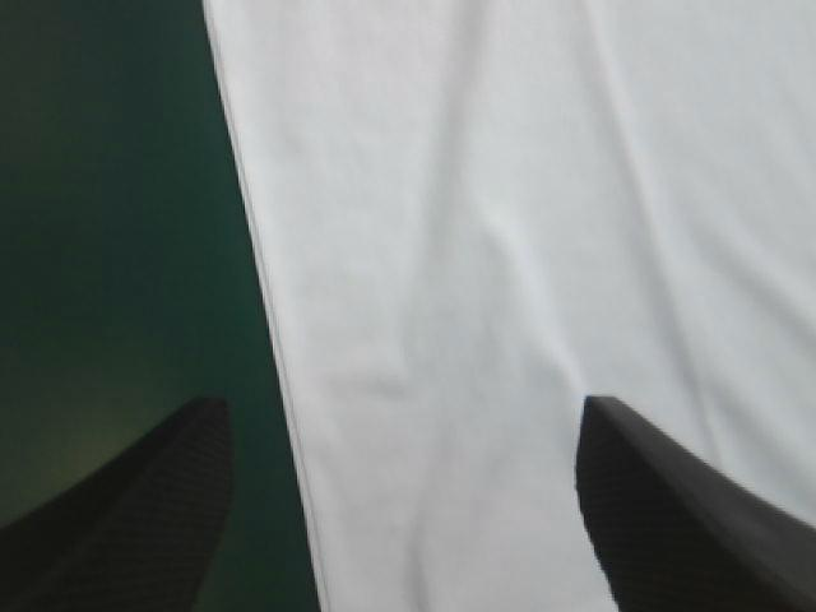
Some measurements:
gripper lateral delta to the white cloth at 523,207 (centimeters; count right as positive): 4.9
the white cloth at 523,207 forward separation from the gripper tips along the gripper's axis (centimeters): 14.9
